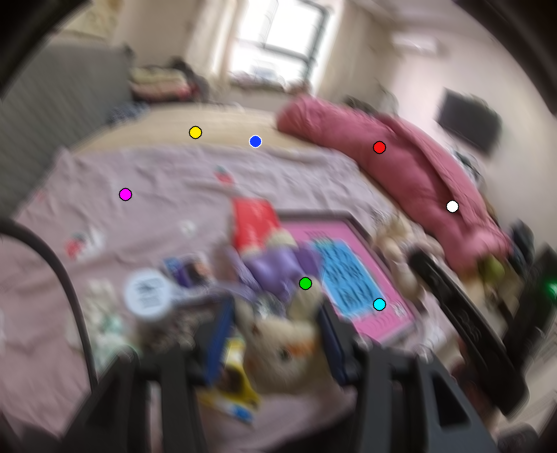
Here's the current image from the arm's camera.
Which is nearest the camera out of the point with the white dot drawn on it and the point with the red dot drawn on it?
point with the white dot drawn on it
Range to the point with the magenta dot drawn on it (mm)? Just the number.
414
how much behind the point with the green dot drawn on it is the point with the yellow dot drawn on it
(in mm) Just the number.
726
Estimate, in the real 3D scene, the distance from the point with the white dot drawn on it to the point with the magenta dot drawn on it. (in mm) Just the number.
984
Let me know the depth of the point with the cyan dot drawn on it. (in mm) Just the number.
346
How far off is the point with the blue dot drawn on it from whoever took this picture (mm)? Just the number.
902
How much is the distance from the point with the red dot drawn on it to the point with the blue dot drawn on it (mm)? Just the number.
567
